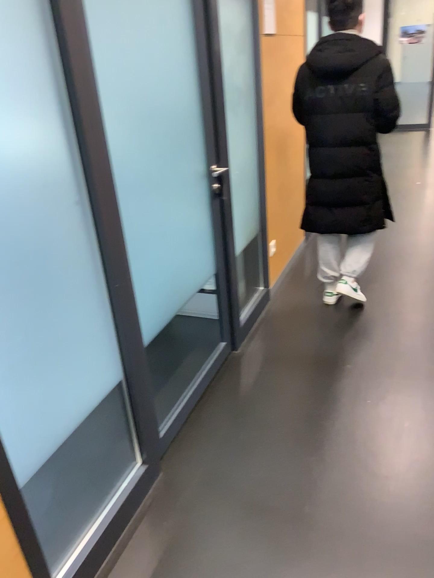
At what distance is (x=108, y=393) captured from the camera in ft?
7.39

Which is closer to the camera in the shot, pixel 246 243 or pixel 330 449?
pixel 330 449

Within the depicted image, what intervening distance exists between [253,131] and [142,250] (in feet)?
4.09

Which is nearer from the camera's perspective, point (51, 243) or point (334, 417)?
point (51, 243)

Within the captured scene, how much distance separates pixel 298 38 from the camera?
3.13 metres

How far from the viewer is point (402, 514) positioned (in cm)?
164

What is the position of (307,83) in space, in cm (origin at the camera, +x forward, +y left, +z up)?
(257, -49, 107)

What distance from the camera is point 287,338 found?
2.75 m

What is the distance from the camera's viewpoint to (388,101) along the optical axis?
8.11ft

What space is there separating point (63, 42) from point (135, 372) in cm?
102

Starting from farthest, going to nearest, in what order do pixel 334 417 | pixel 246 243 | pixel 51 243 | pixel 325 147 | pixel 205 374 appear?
pixel 246 243 → pixel 325 147 → pixel 205 374 → pixel 334 417 → pixel 51 243

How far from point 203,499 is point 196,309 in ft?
4.70

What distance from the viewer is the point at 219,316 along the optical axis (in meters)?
2.58

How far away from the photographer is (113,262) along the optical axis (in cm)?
149

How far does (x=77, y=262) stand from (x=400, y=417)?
1533 mm

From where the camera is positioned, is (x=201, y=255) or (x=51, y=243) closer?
(x=51, y=243)

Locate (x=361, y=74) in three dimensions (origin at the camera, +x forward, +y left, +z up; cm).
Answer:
(242, -73, 105)

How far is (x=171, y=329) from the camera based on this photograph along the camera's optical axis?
2904mm

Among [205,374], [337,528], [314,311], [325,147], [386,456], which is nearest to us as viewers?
[337,528]

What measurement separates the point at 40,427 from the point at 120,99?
1.00m

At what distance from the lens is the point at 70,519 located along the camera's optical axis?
1.71m

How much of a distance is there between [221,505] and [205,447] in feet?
1.02

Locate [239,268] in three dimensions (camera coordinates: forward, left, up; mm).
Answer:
(2854, -140, 83)
